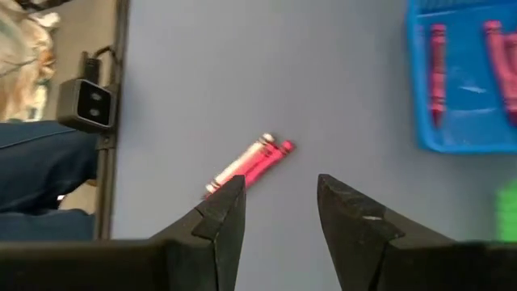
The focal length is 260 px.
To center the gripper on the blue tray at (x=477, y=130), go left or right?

Right.

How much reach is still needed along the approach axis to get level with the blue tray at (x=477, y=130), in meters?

About 0.096 m, forward only.

